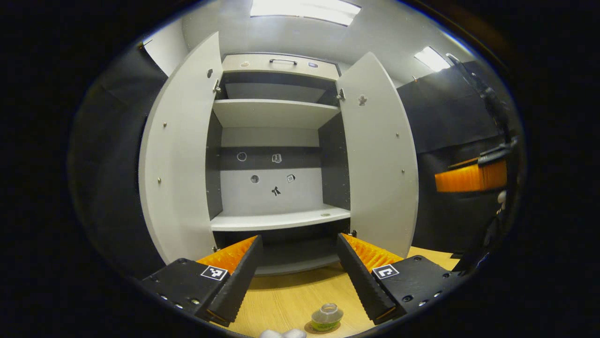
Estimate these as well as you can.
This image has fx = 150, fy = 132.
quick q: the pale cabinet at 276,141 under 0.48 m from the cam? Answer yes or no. no
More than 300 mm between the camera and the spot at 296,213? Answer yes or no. yes
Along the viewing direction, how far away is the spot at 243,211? 61.2 cm
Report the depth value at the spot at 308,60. 48.5 cm
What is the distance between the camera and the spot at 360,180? 43.6 cm
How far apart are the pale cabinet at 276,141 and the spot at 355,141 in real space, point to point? 37.4 cm
